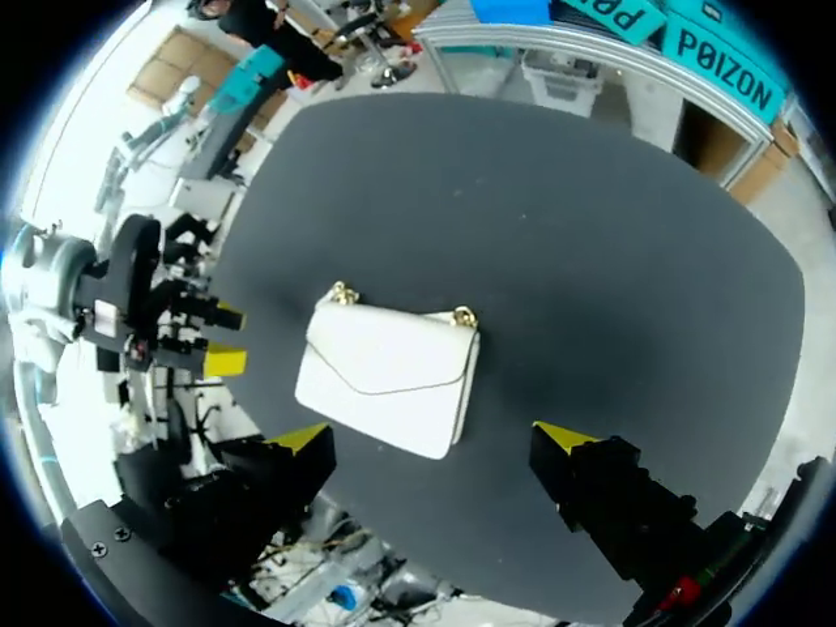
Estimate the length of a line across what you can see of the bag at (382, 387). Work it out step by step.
Real span ≈ 13.7 cm
Endpoints: (373, 437), (398, 311)
Apparent span = sqrt((398 - 373)^2 + (437 - 311)^2) = 128 px
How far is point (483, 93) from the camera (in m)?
1.03
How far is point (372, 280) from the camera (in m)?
0.36
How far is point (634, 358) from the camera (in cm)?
24.0
